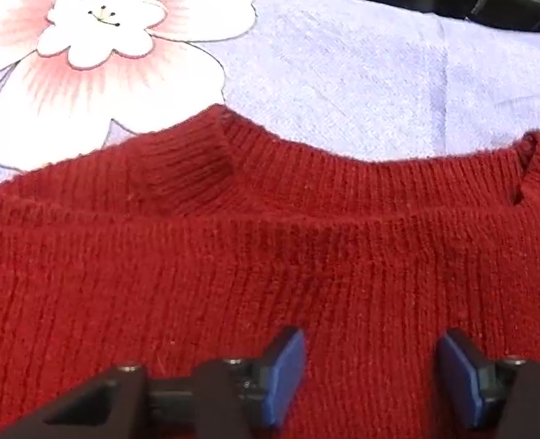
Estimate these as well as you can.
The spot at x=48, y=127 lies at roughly 20 cm from the camera.
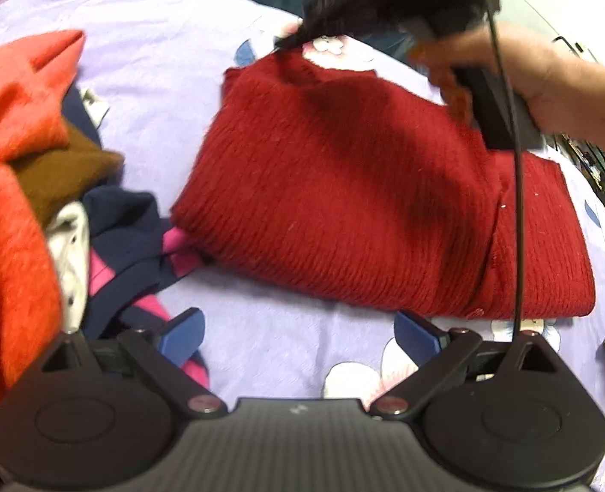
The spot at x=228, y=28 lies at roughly 32 cm from the camera.
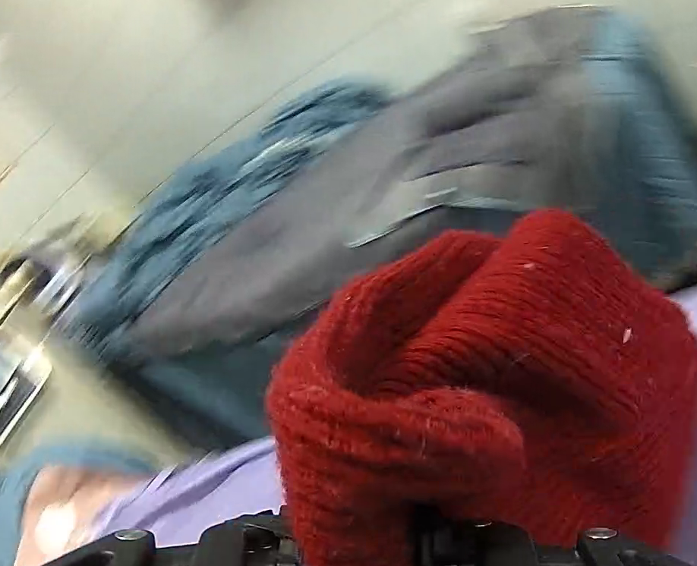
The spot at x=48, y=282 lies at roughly 196 cm from the camera.
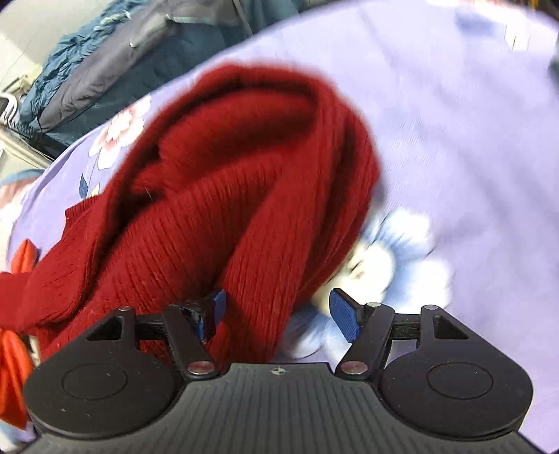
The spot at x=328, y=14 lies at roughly 26 cm from the camera.
